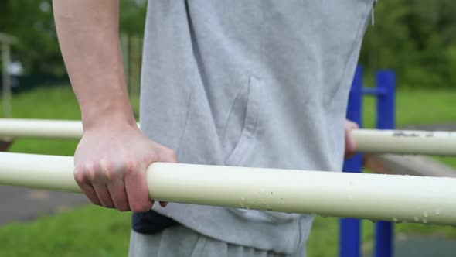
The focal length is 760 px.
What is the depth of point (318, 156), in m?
1.12
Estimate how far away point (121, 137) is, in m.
0.93
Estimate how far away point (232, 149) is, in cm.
104.6
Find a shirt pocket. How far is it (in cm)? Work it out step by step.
Position in the image: (243, 122)
Endpoints: (231, 165), (255, 77)
Size in the image = sqrt((255 - 231)^2 + (165 - 77)^2) = 91 px
Real size ≈ 12.5 cm
Distance = focal length * real size / size in the image = 760 * 12.5 / 91 = 104.4 cm
